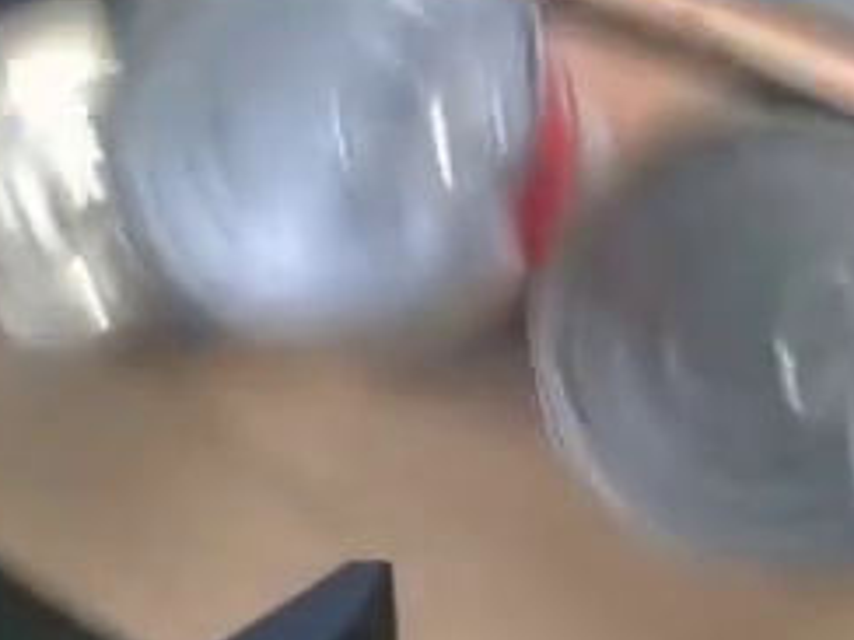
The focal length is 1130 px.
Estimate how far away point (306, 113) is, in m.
0.211
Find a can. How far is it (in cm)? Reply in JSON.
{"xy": [771, 326], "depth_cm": 20.6}
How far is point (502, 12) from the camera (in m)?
0.201
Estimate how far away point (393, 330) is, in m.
0.207
